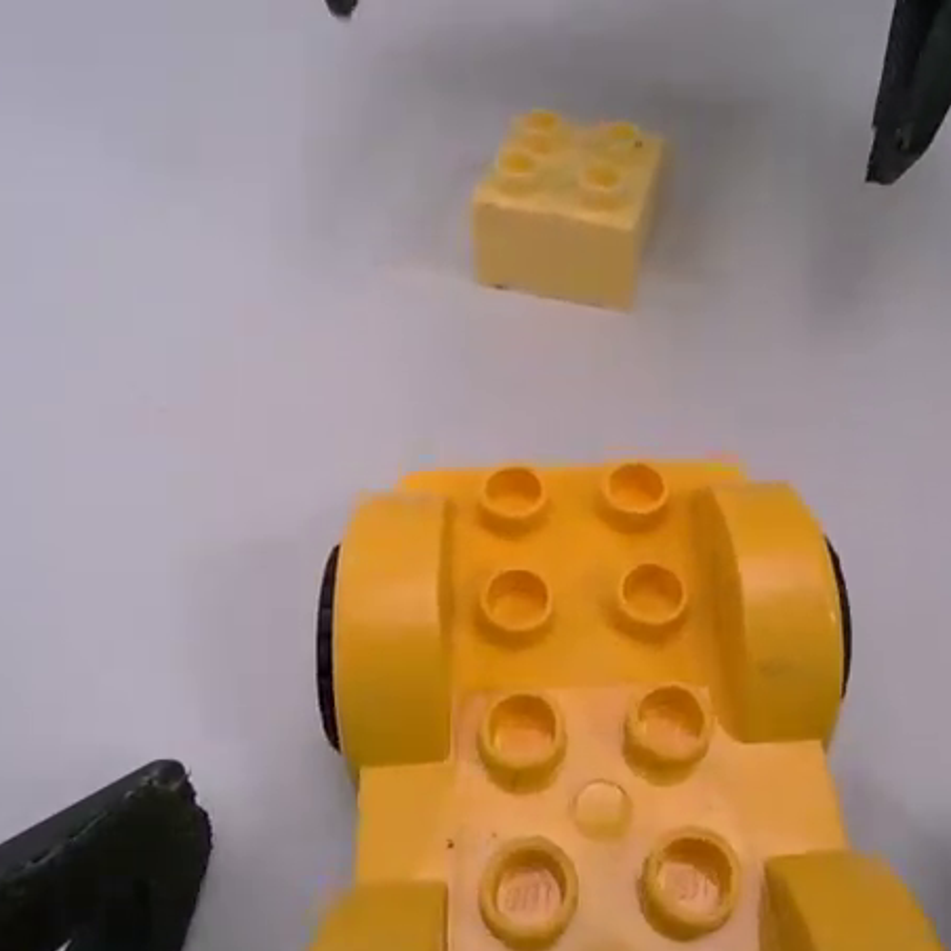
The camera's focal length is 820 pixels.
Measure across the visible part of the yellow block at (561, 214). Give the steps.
Real span ≈ 3.6 cm
Edge pixels: (548, 294), (578, 124)
Span in pixels = √((578 − 548)² + (294 − 124)²) = 173 px
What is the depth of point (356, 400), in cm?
14.6
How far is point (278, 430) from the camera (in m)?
0.141
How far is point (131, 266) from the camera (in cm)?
16.5
